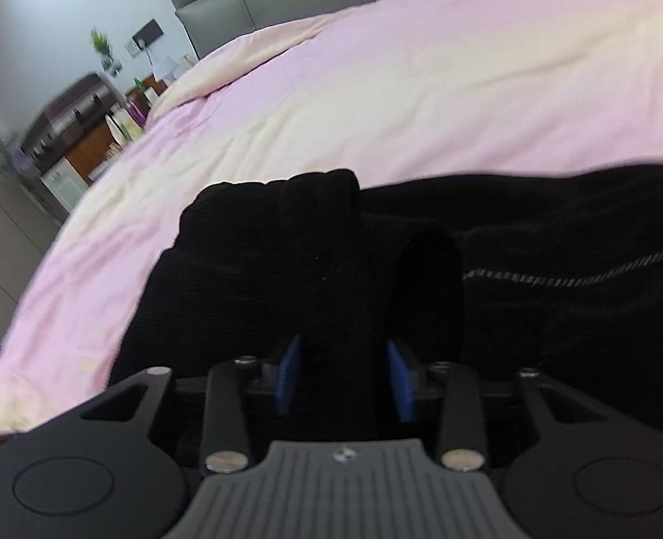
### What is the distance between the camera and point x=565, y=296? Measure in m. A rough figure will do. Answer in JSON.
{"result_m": 0.13}

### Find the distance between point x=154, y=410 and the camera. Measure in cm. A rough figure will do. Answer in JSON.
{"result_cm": 7}

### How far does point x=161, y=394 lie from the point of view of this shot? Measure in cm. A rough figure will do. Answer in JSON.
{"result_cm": 8}

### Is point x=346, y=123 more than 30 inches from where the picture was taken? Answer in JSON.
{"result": false}

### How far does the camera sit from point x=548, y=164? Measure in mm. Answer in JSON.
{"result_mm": 232}

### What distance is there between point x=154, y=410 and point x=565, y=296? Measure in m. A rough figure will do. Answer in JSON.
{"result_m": 0.13}

